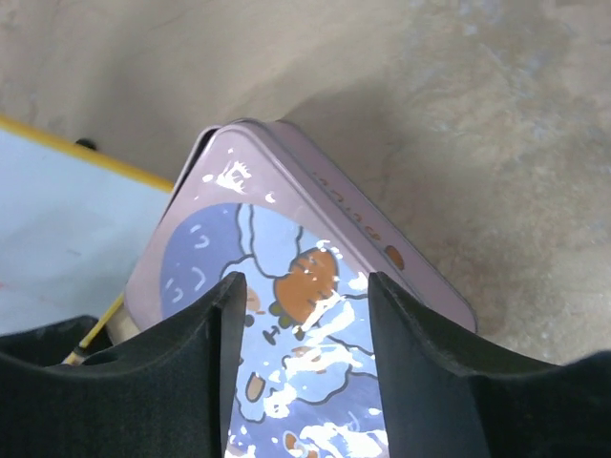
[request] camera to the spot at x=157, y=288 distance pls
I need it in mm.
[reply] 263 millimetres.
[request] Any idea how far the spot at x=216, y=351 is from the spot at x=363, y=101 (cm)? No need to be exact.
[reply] 18 centimetres.
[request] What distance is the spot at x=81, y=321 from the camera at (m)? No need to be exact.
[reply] 0.32 metres.
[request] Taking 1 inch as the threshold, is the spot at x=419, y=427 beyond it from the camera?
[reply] Yes.
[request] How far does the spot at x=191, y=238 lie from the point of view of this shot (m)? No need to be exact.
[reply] 0.23 metres.
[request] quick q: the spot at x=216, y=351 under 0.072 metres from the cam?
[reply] No.
